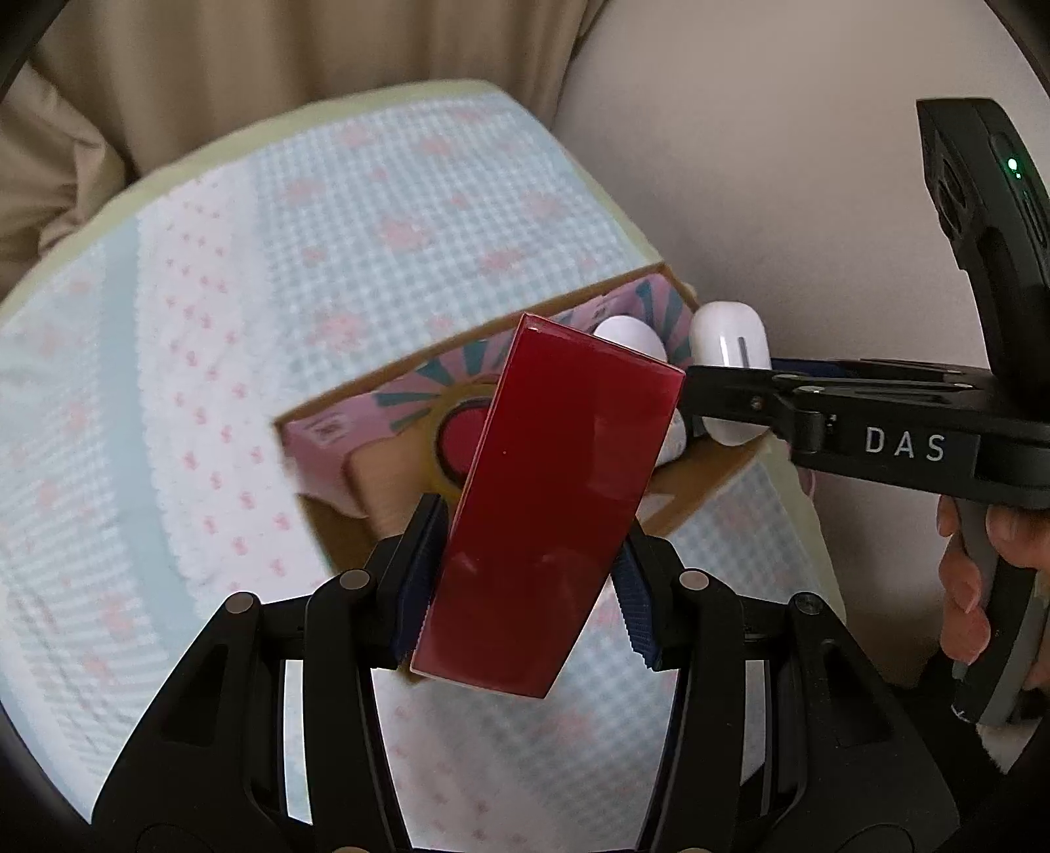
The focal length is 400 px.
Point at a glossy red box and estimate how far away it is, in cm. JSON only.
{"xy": [581, 410], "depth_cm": 9.0}
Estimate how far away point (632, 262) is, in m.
0.396
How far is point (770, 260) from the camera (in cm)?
43.0
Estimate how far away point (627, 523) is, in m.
0.094
